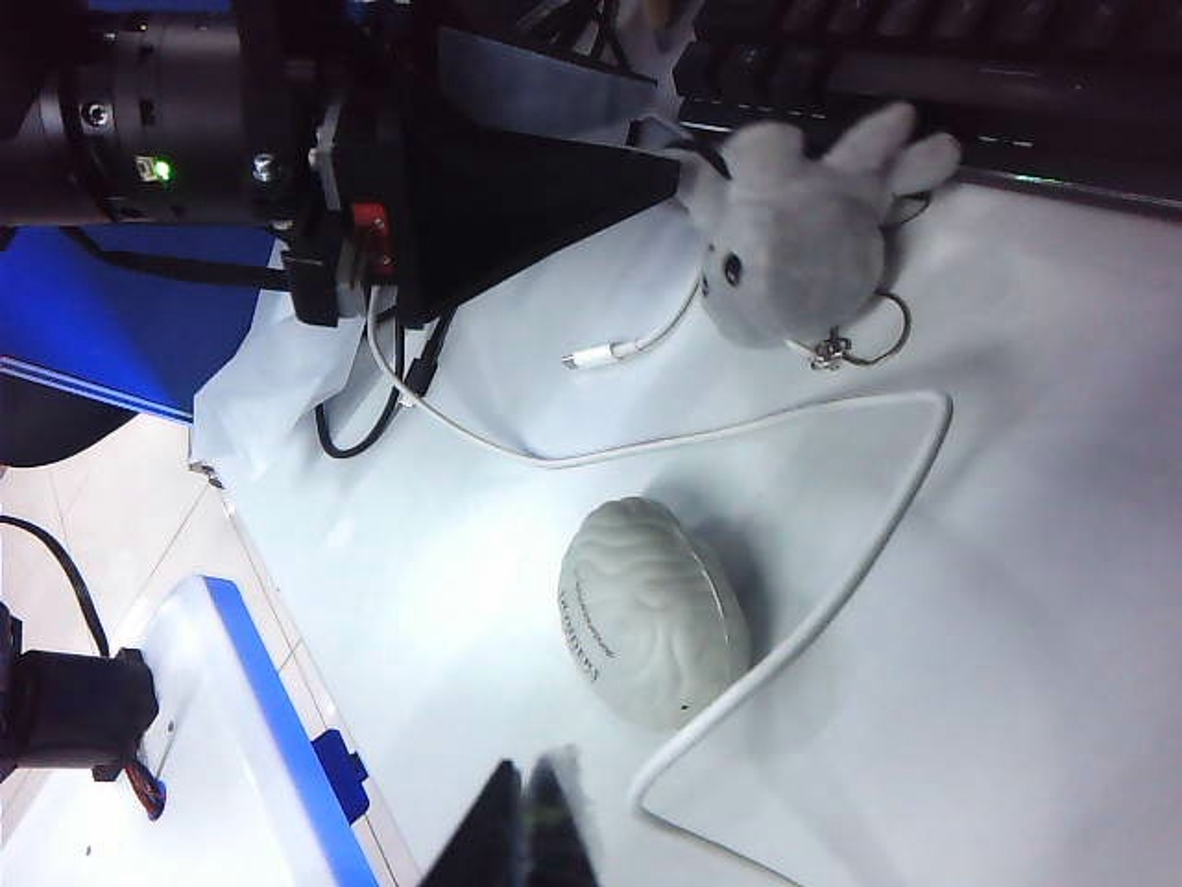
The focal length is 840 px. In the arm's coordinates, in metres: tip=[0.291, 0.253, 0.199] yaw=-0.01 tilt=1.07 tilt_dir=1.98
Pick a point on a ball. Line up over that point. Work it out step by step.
Ball: at (649, 610)
Spot straight below the gripper: (961, 782)
Offset right in the image ~ -0.066 m
Offset up in the image ~ 0.043 m
Image right, in the arm's axes = (cos(yaw), sin(yaw)) = (cos(-0.01), sin(-0.01)) = (1.000, -0.010)
Image up, in the arm's axes = (-sin(yaw), cos(yaw)) = (0.010, 1.000)
Move = offset right * image right + offset up * image up = -0.066 * (1.000, -0.010) + 0.043 * (0.010, 1.000) = (-0.066, 0.044) m
Target = tip + move = (0.291, 0.253) + (-0.066, 0.044) = (0.225, 0.297) m
Distance to move = sqrt((-0.066)**2 + 0.044**2) = 0.079 m
Lined up already (within 0.02 m)? 0.079 >= 0.02, so no
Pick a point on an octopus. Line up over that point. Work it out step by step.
Octopus: at (804, 222)
Spot straight below the gripper: (961, 782)
Offset right in the image ~ -0.009 m
Offset up in the image ~ 0.150 m
Image right, in the arm's axes = (cos(yaw), sin(yaw)) = (cos(-0.01), sin(-0.01)) = (1.000, -0.010)
Image up, in the arm's axes = (-sin(yaw), cos(yaw)) = (0.010, 1.000)
Move = offset right * image right + offset up * image up = -0.009 * (1.000, -0.010) + 0.150 * (0.010, 1.000) = (-0.007, 0.150) m
Target = tip + move = (0.291, 0.253) + (-0.007, 0.150) = (0.284, 0.403) m
Distance to move = sqrt((-0.007)**2 + 0.150**2) = 0.150 m
Lined up already (within 0.02 m)? 0.150 >= 0.02, so no
